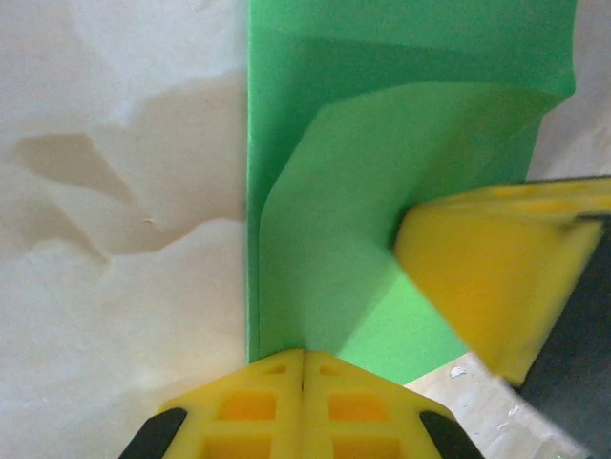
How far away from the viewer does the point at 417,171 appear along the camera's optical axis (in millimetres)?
91

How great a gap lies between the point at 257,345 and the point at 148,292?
0.095 ft

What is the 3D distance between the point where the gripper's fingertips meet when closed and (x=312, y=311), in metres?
0.017

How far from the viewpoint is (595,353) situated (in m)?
0.064

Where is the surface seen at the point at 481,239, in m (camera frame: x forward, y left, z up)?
(0.075, -0.037, -0.001)

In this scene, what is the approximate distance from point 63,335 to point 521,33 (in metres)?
0.122

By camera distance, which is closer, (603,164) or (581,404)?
(581,404)

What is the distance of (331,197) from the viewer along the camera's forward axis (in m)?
0.080

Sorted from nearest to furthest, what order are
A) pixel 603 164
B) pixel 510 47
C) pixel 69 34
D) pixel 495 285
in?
pixel 69 34 < pixel 495 285 < pixel 510 47 < pixel 603 164

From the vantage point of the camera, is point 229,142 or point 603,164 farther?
point 603,164

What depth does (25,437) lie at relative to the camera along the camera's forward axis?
64 millimetres

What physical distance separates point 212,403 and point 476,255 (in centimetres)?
5.8

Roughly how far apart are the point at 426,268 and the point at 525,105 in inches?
2.34

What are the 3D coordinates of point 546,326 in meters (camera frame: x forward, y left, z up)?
(0.066, -0.044, -0.017)

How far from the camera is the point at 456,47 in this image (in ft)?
0.276

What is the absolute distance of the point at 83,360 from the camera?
2.56 inches

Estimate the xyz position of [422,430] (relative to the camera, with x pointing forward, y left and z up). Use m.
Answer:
(0.057, -0.019, -0.031)

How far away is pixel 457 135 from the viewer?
0.308 ft

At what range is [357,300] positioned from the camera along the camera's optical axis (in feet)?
0.314

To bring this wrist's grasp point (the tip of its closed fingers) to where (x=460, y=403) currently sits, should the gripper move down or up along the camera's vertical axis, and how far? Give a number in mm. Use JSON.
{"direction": "down", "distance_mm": 36}

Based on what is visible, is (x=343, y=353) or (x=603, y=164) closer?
(x=343, y=353)

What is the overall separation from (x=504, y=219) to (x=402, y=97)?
0.108 feet

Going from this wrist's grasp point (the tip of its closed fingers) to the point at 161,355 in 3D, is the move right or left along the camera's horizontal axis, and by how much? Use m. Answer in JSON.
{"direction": "left", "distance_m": 0.028}

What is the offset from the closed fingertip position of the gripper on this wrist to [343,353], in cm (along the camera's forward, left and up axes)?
(0.7, -1.1, 0.2)

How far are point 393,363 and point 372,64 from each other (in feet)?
0.281

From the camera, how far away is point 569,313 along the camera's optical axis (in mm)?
65

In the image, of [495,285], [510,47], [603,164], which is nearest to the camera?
[495,285]
